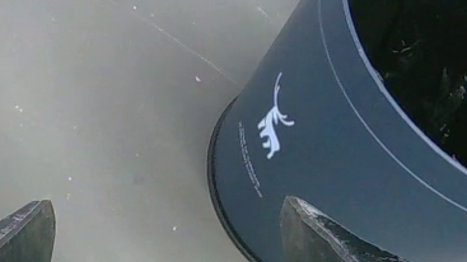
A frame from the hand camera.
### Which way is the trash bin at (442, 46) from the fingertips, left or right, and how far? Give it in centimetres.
Right by 22.3 centimetres

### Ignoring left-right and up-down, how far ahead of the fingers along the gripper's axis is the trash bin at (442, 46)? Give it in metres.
About 0.240 metres

